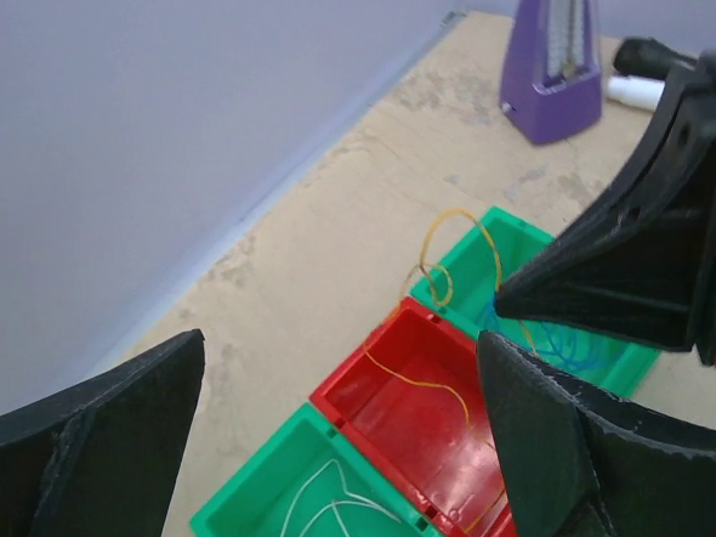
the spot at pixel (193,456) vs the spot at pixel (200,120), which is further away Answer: The spot at pixel (200,120)
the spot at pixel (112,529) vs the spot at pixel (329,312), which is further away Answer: The spot at pixel (329,312)
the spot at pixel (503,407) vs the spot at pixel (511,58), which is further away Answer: The spot at pixel (511,58)
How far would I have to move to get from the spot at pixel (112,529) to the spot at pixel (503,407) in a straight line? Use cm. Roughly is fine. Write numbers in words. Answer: Nine centimetres
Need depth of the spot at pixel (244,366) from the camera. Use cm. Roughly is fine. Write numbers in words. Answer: Forty-nine centimetres
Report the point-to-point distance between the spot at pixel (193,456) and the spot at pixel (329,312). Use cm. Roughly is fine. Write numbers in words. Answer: Nineteen centimetres
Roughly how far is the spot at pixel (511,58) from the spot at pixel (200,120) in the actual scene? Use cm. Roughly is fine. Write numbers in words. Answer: Thirty-seven centimetres
